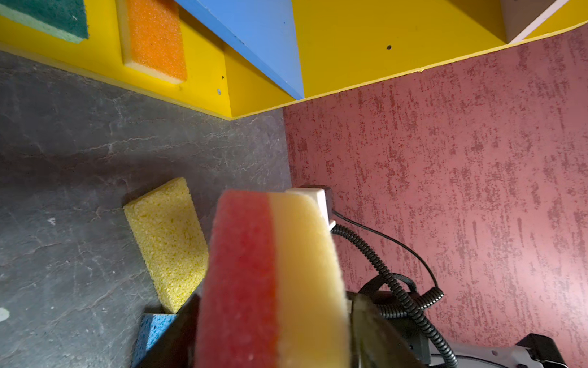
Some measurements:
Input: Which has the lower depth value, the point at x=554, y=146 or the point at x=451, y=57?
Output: point at x=451, y=57
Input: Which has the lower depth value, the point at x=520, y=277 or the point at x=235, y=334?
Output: point at x=235, y=334
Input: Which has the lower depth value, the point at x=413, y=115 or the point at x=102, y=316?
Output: point at x=102, y=316
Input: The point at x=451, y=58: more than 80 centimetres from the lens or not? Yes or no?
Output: no
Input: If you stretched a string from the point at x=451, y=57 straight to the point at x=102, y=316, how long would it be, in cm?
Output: 45.7
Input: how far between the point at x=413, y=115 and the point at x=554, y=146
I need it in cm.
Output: 29.3
